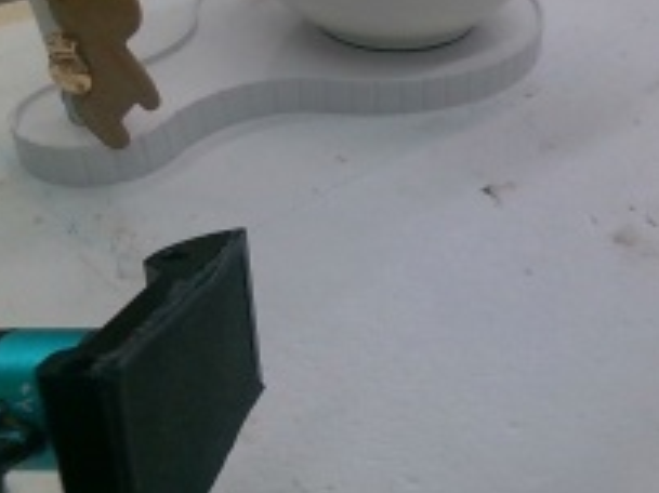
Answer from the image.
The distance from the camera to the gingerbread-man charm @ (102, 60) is 24.3 centimeters.
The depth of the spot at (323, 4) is 29.2 centimeters.
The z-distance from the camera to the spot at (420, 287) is 21.9 centimeters.
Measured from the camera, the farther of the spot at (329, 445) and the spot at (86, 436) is the spot at (329, 445).
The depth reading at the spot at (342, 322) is 20.9 centimeters.
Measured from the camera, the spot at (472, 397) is 18.5 centimeters away.
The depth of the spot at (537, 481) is 16.5 centimeters.
